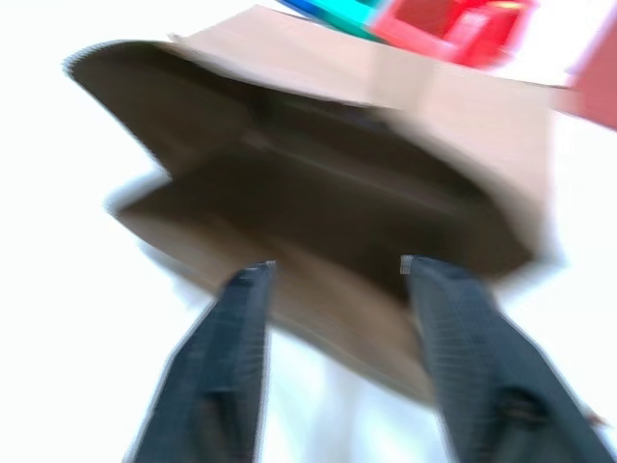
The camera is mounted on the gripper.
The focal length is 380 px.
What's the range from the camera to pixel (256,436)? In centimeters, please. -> Around 7.1 centimeters.
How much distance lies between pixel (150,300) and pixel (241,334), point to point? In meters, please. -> Straight line: 0.146 meters.
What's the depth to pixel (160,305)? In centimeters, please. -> 19.2 centimeters or so.
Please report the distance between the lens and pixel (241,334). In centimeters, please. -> It's about 6.6 centimeters away.
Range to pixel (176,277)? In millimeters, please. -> Approximately 190 millimeters.
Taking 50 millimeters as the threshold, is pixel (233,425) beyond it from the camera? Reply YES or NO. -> YES.
